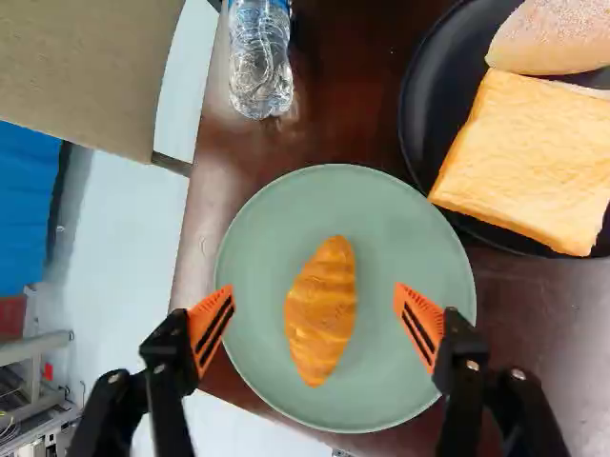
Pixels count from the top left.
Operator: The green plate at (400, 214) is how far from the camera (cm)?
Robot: About 20.9cm
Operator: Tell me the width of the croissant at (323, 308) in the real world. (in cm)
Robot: About 6.6cm
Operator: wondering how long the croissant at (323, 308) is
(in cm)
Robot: About 13.0cm
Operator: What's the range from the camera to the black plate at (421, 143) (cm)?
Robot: About 21.2cm
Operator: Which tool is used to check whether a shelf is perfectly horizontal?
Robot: A spirit level
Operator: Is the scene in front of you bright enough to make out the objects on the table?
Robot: Yes, the scene is well lit and the objects on the table are easy to make out.
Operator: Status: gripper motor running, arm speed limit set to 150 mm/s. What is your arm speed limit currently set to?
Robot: My arm speed limit is set to 150 mm/s.
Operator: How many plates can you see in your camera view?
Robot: Two plates
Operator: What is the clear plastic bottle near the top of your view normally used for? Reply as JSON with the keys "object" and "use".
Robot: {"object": "plastic bottle", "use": "holding drinking water"}
